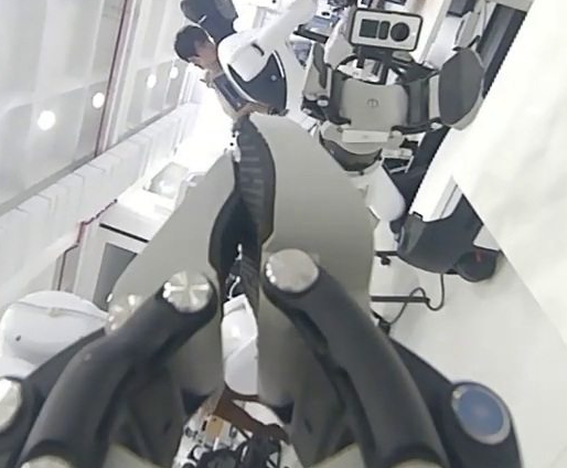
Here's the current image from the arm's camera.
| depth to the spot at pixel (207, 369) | 9.2 cm |
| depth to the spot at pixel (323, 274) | 9.0 cm |
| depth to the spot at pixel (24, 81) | 381.6 cm |
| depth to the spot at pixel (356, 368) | 7.5 cm |
